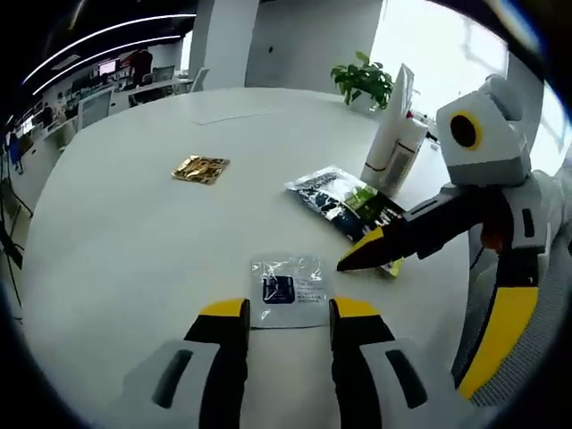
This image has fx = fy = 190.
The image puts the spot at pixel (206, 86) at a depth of 84in.
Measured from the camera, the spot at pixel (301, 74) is 93in away.
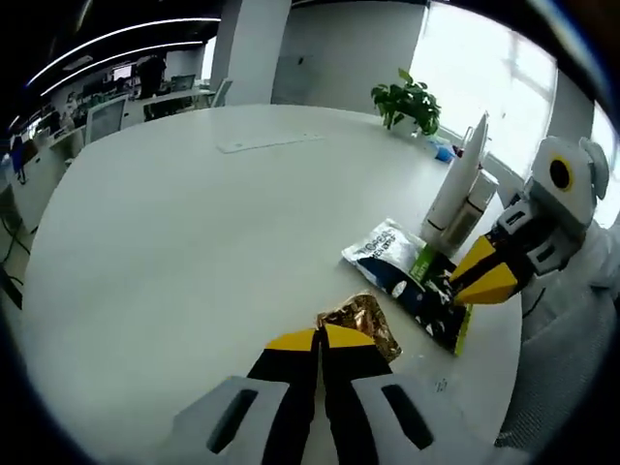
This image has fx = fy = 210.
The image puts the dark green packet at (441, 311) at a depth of 7in.
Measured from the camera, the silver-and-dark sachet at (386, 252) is 8in away.
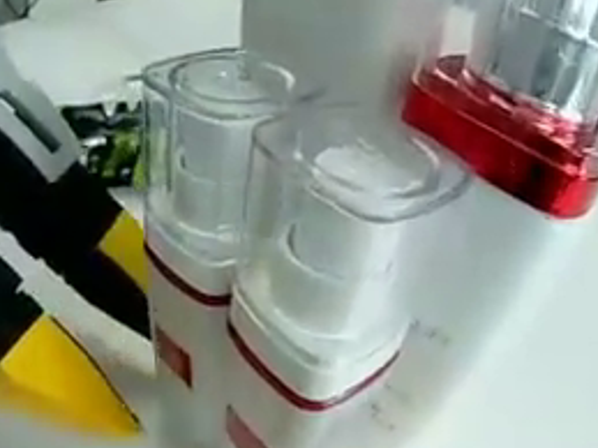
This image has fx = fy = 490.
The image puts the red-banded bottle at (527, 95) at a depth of 3in.
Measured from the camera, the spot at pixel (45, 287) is 8in away.
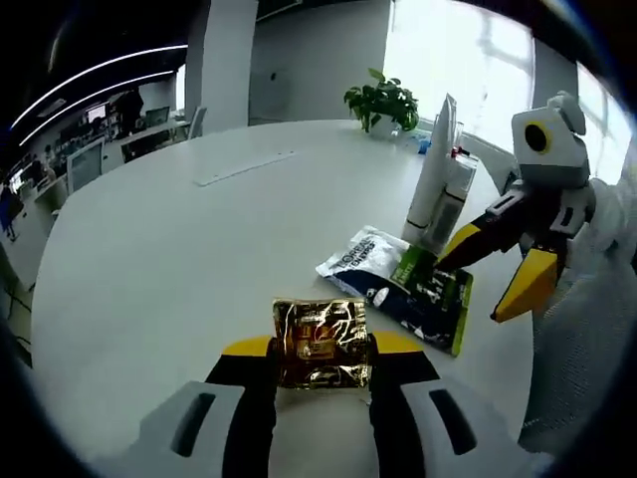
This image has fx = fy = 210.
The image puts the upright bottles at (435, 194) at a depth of 8in.
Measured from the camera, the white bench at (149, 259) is 7in away.
